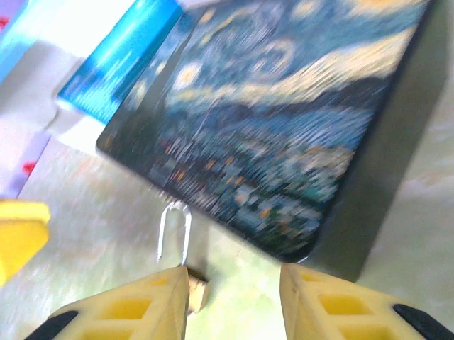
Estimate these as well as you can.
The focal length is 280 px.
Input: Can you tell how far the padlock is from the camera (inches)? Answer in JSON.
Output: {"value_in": 8.2}
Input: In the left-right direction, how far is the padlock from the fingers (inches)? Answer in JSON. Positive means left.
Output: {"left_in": 0.9}
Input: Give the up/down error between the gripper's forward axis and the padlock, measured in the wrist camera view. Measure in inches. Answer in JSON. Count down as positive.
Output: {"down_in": 3.7}
